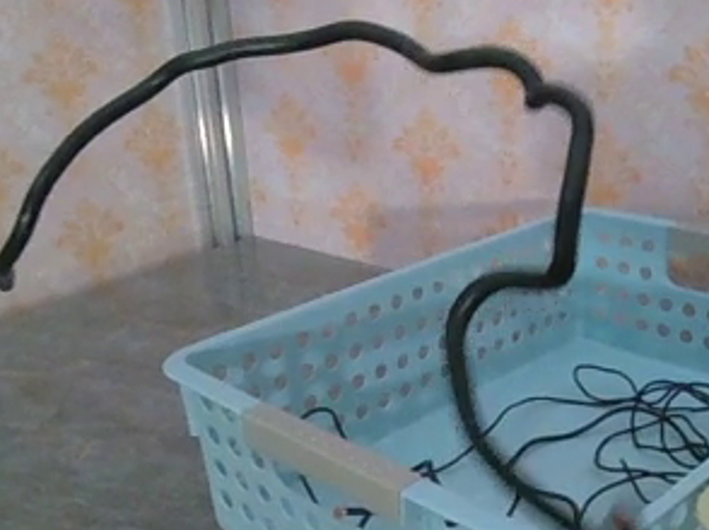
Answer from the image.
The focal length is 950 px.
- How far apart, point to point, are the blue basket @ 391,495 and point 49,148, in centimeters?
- 53.0 cm
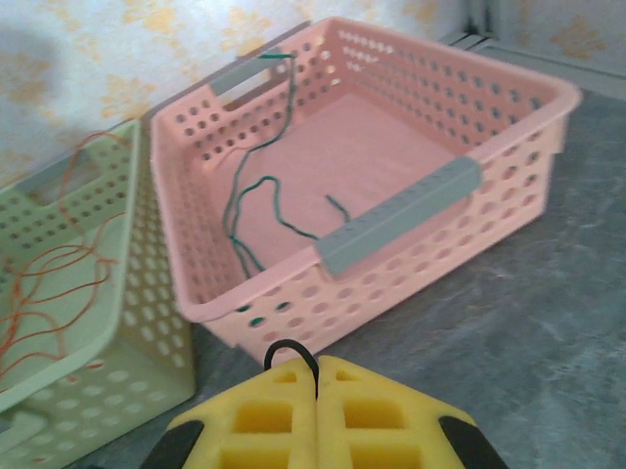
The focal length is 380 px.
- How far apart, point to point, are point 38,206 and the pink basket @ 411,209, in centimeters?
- 41.0 cm
